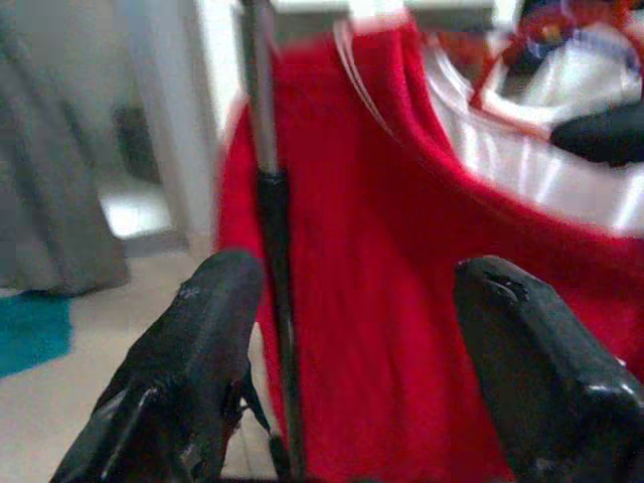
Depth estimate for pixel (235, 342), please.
I'd say 7.9 cm.
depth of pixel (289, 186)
Pixel (289, 186) sits about 33.4 cm away.
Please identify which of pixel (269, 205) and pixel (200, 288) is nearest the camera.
It's pixel (200, 288).
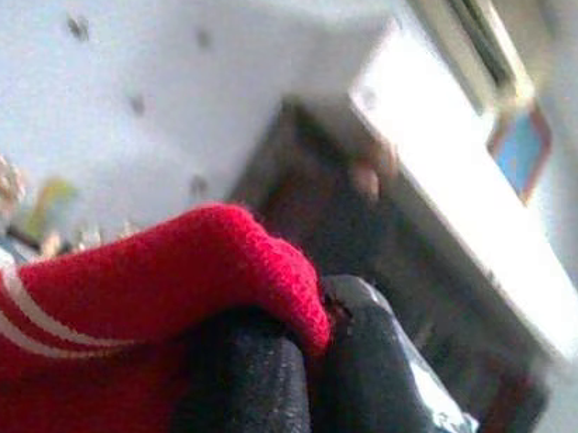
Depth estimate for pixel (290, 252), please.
I'd say 7.5 cm.
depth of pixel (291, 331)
Pixel (291, 331) sits about 7.1 cm away.
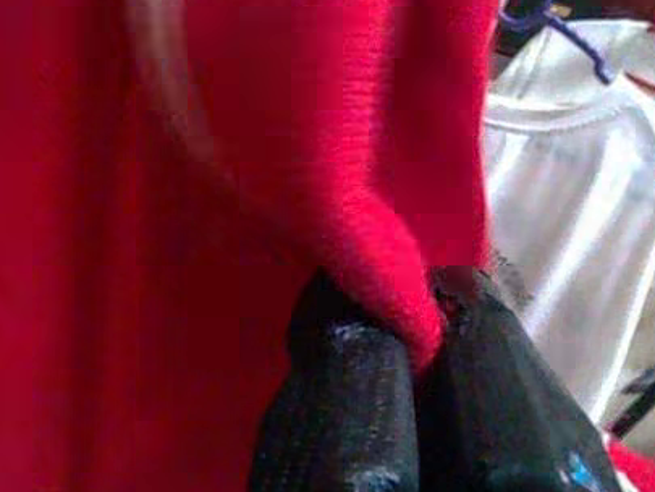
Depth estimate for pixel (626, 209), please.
I'd say 51.0 cm.
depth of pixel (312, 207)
Pixel (312, 207) sits about 6.8 cm away.
